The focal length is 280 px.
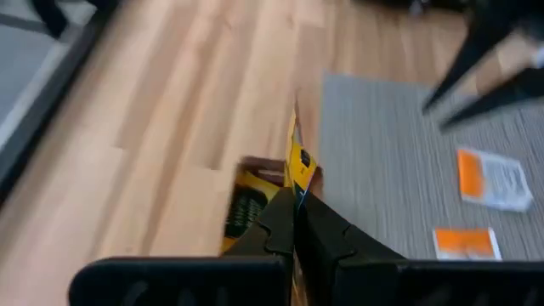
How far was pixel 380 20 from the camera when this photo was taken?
1.252ft

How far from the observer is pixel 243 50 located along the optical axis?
337 millimetres

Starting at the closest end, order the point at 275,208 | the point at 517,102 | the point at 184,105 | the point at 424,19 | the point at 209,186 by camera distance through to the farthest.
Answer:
1. the point at 275,208
2. the point at 517,102
3. the point at 209,186
4. the point at 184,105
5. the point at 424,19

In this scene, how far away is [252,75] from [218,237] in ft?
0.61

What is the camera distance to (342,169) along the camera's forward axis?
0.28 m

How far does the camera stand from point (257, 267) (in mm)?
35

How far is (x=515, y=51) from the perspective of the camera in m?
0.39

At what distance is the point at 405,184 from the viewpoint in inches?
11.23

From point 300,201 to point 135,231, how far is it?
0.21 m

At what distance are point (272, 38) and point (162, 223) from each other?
253 millimetres

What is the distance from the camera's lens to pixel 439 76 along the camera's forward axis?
35.1 centimetres

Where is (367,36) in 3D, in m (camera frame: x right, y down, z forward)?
(0.125, -0.159, 0.366)

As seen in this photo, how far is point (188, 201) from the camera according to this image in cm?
25.8

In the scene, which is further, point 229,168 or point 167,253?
point 229,168

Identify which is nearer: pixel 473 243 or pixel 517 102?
pixel 517 102

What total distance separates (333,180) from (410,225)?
8.6 cm

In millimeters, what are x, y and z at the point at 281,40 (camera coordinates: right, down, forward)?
(10, -146, 349)
